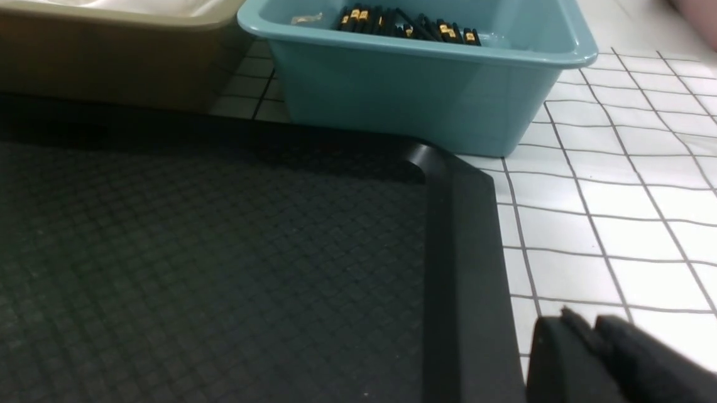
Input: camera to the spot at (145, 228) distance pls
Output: 32.6 centimetres
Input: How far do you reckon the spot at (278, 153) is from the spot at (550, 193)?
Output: 18.2 centimetres
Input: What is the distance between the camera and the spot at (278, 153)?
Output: 38.7 centimetres
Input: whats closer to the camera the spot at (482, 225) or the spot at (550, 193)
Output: The spot at (482, 225)
